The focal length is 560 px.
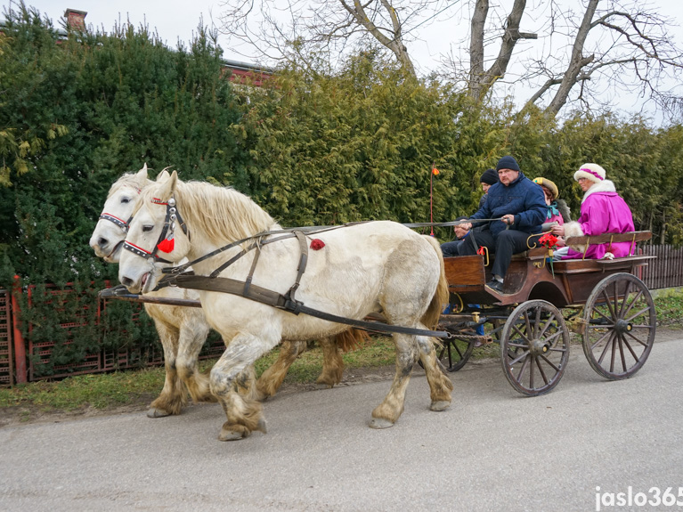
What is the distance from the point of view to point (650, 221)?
38.3 ft

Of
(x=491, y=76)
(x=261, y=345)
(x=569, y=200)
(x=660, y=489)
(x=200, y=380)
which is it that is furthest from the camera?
(x=491, y=76)

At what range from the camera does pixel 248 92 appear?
7070 millimetres

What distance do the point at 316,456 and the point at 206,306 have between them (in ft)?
4.26

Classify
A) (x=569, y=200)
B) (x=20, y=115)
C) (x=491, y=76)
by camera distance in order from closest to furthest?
1. (x=20, y=115)
2. (x=569, y=200)
3. (x=491, y=76)

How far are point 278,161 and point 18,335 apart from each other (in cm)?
343

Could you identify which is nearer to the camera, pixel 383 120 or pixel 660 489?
pixel 660 489

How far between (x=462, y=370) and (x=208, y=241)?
3.64m

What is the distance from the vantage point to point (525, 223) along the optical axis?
17.7 ft

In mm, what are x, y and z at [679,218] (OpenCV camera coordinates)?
(7454, -824, 12398)

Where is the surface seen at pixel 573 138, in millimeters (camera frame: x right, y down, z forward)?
(4213, -2139, 10242)

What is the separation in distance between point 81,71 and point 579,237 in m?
5.47

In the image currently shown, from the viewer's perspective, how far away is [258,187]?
6.96 m

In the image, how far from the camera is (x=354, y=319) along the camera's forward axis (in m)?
4.54

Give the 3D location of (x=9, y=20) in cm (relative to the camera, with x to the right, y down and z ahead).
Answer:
(-350, -248, 593)

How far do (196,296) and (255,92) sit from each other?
3.24 metres

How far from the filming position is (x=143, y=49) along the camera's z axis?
6.32 m

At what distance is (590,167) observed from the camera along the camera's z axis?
6.38m

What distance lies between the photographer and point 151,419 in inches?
187

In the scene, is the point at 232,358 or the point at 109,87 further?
the point at 109,87

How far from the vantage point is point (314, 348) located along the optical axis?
7629 millimetres

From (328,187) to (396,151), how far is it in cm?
123

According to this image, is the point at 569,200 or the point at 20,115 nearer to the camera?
the point at 20,115
